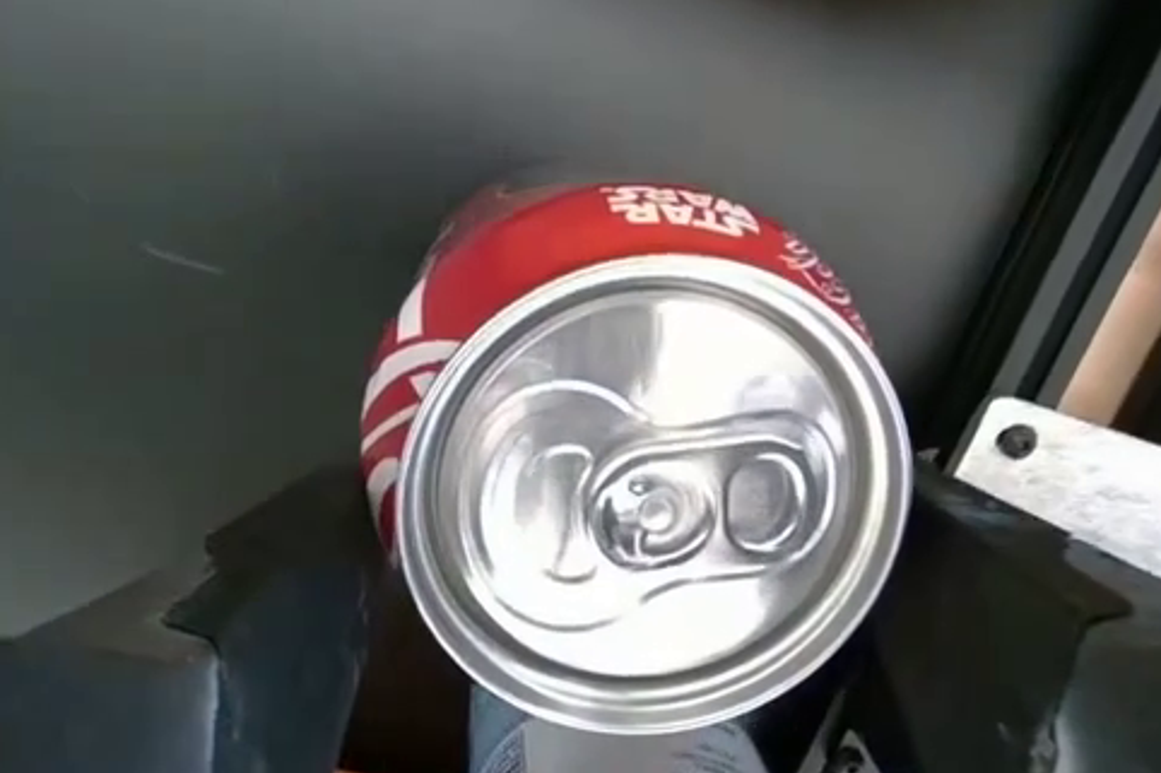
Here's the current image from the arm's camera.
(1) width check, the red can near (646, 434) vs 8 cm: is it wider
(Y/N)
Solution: N
